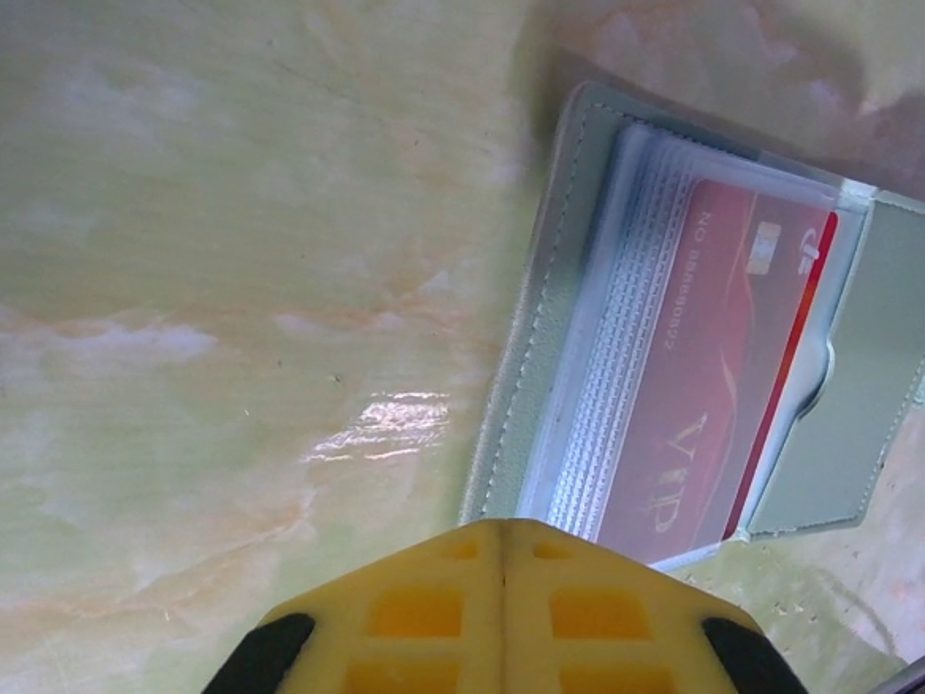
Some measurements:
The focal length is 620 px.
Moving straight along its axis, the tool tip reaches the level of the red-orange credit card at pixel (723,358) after 0.045 meters.
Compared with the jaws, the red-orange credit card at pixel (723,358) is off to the right.
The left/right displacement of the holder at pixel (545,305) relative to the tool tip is 0.007 meters right.
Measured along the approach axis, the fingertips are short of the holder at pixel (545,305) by 0.031 meters.
